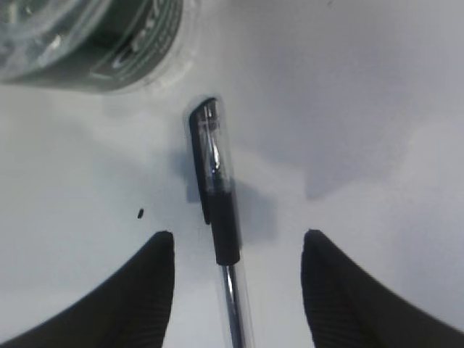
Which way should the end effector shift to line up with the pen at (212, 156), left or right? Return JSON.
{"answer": "left"}
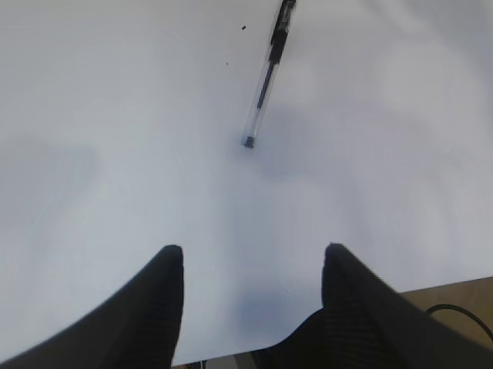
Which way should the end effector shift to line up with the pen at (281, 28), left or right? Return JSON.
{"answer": "right"}
